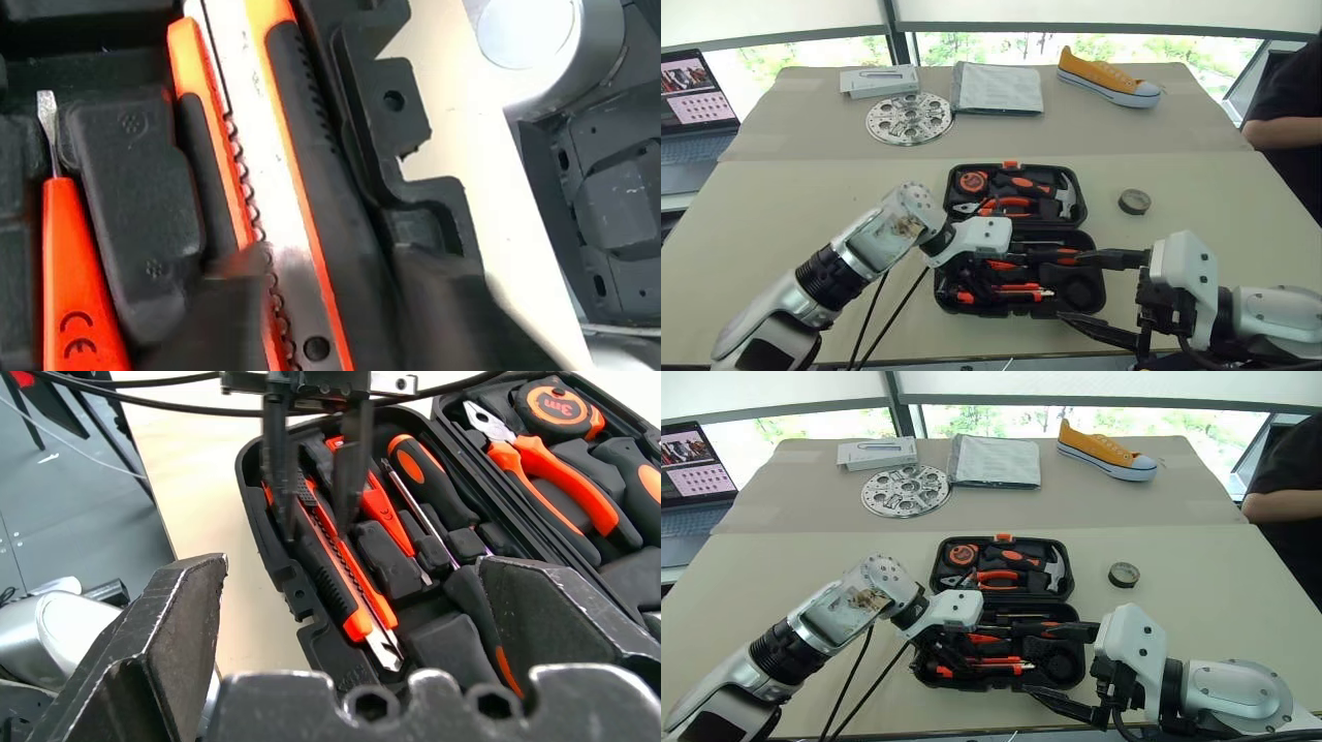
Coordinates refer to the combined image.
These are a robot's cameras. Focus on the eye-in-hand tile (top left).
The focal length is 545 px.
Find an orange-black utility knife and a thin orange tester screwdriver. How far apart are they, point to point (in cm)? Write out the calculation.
Orange-black utility knife: pixel (320, 247), depth ≈ 10.7 cm
Thin orange tester screwdriver: pixel (75, 329), depth ≈ 9.7 cm
Difference in the image plane ≈ 4.7 cm
Depth difference = 10.7 - 9.7 = 1.0 cm
Distance = sqrt(difference in the image plane^2 + depth difference^2) = sqrt(4.7^2 + 1.0^2) = 4.8 cm
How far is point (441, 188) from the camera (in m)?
0.110
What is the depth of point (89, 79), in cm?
12.0
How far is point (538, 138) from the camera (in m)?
0.327
